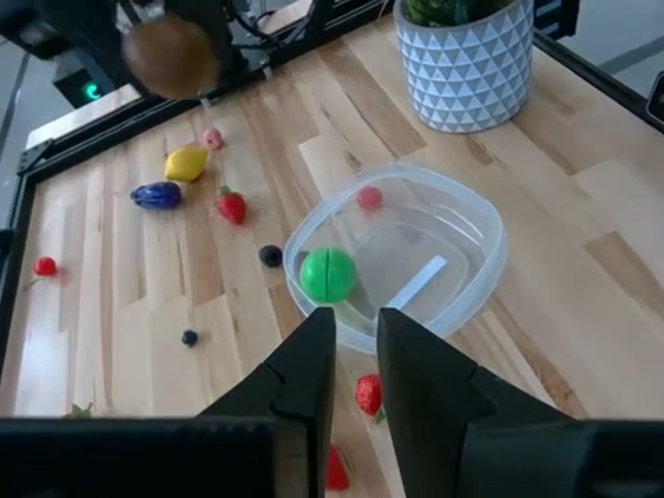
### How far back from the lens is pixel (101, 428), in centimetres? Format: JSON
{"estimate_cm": 3.4}

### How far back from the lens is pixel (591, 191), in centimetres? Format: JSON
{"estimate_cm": 40.6}

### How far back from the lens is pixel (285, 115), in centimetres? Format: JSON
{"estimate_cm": 61.4}

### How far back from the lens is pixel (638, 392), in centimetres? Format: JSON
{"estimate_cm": 30.4}

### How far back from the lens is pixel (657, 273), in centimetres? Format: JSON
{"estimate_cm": 34.7}

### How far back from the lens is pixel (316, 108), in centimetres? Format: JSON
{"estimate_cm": 60.4}

